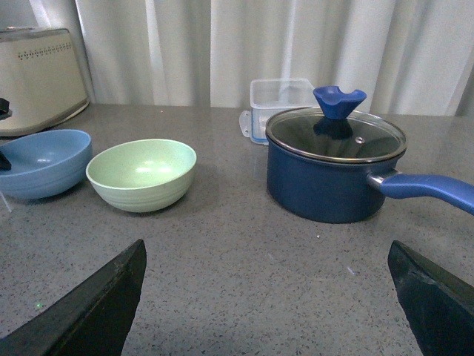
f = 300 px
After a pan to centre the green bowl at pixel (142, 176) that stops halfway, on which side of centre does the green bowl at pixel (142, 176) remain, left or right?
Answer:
Left
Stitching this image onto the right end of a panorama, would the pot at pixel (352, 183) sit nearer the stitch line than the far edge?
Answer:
No
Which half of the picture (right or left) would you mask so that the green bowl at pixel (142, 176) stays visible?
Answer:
Right
